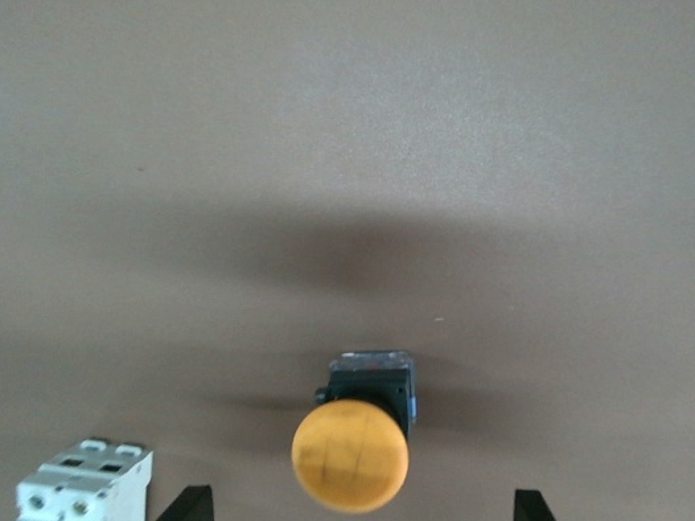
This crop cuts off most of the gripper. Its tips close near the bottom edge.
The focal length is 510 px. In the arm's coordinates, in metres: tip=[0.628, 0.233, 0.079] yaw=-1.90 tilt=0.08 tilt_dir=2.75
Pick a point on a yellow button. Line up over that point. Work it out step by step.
Yellow button: pixel (350, 447)
Going straight down, the gripper lands at: (368, 500)
Offset right in the image ≈ -0.006 m
Offset up in the image ≈ 0.018 m
Image right, in the arm's axes = (cos(yaw), sin(yaw)) = (cos(-1.90), sin(-1.90)) = (-0.323, -0.946)
Image up, in the arm's axes = (-sin(yaw), cos(yaw)) = (0.946, -0.323)
Move = offset right × image right + offset up × image up = -0.006 × (-0.323, -0.946) + 0.018 × (0.946, -0.323) = (0.019, 0.000) m
Target = tip + move = (0.628, 0.233) + (0.019, 0.000) = (0.647, 0.233) m
Length of the move = √(0.019² + 0.000²) = 0.019 m
Already lined up (within 0.02 m)? 0.019 < 0.02, so yes
